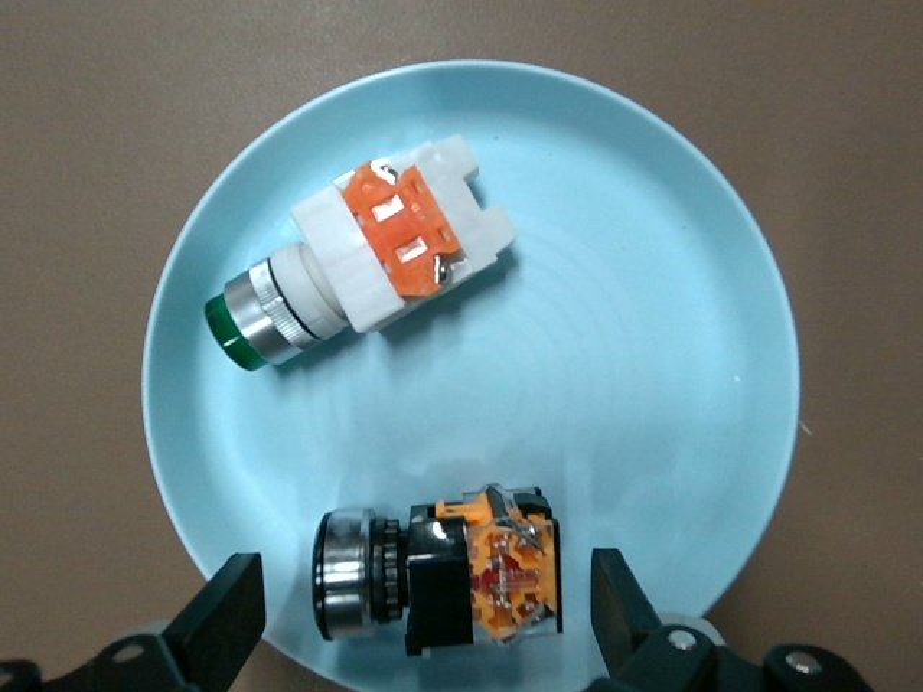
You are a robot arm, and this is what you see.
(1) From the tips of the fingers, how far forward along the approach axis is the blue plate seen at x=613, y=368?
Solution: 0.3 inches
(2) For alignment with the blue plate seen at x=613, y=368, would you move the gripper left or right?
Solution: Right
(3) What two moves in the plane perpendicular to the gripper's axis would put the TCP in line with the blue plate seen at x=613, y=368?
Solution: 2.1 inches right; 2.2 inches up
